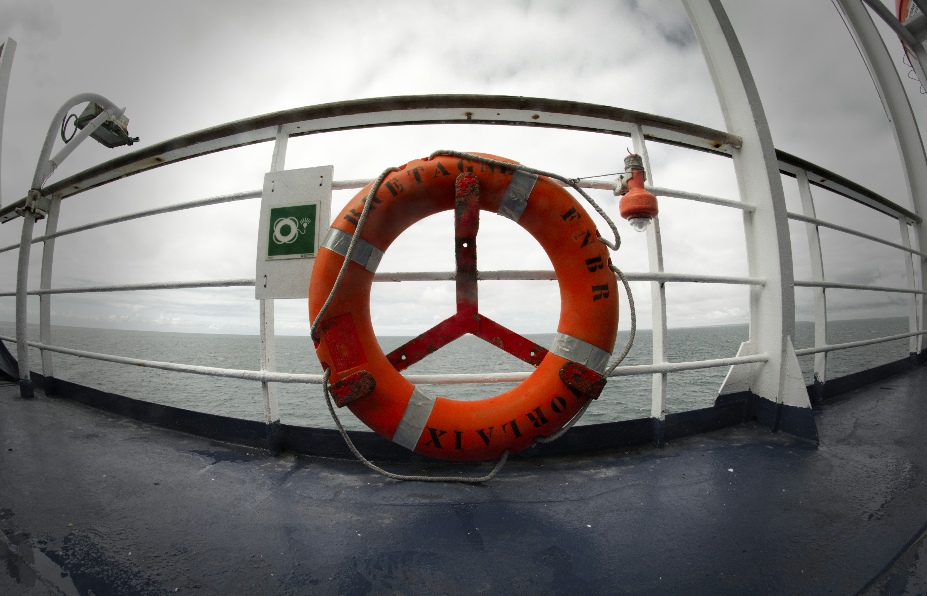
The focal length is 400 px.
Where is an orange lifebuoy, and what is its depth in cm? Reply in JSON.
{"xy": [553, 366], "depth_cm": 98.8}
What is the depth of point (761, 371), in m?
1.43
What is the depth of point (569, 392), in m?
0.96
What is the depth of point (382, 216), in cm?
99.0
